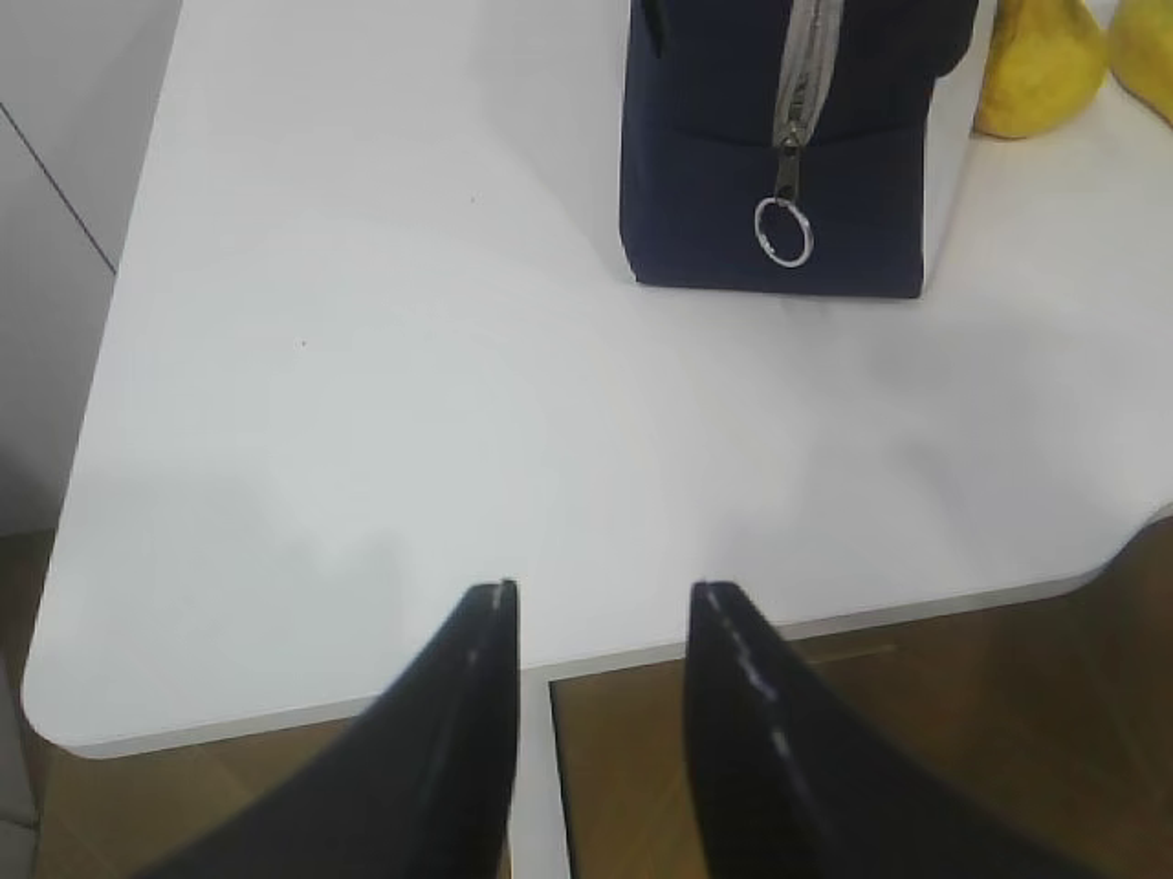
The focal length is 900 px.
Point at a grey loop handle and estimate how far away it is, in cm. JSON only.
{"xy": [767, 202], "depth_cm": 38.1}
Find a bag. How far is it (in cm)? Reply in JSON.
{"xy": [796, 129], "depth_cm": 35.2}
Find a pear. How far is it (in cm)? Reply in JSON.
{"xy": [1049, 50], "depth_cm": 43.9}
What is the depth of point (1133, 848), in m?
0.98
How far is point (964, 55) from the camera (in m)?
0.35
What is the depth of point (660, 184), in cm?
37.8
